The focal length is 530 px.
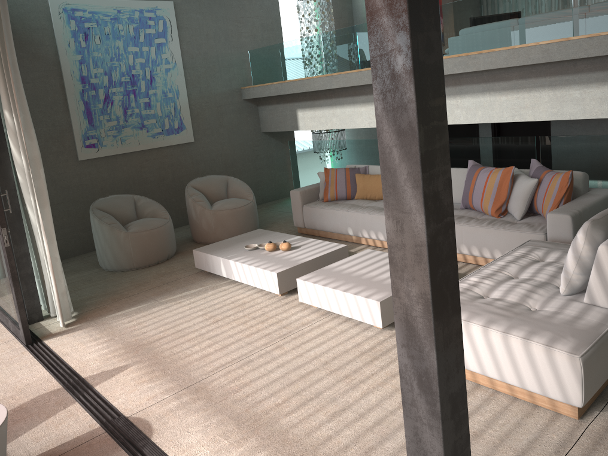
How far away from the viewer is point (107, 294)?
17.7 ft

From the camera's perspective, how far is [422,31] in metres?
1.16

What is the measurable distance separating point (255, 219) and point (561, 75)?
3949 millimetres

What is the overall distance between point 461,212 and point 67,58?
5.17 metres

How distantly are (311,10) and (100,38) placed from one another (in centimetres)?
348

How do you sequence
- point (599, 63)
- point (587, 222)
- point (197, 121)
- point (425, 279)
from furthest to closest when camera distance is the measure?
point (197, 121)
point (599, 63)
point (587, 222)
point (425, 279)

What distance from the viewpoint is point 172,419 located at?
3.14 meters

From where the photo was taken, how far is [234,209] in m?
6.72

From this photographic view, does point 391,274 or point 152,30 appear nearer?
point 391,274

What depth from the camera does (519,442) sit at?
8.58 feet

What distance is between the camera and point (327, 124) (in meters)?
7.57

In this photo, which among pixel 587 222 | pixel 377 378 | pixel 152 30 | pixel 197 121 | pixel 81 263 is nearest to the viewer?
pixel 587 222

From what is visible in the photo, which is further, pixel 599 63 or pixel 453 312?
pixel 599 63

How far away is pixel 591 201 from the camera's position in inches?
175

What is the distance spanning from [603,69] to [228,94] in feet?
17.5

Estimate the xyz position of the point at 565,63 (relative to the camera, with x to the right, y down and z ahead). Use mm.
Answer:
(2519, -1577, 4972)

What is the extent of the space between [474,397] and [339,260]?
2.31 metres

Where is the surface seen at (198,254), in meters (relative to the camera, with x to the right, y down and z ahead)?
(-1.11, 0.27, 5.62)

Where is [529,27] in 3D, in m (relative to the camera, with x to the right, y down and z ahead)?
(2.22, -1.96, 5.04)

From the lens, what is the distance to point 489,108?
567 cm

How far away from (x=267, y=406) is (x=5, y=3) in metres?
3.69

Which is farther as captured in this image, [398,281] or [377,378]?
[377,378]

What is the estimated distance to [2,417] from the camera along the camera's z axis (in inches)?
105
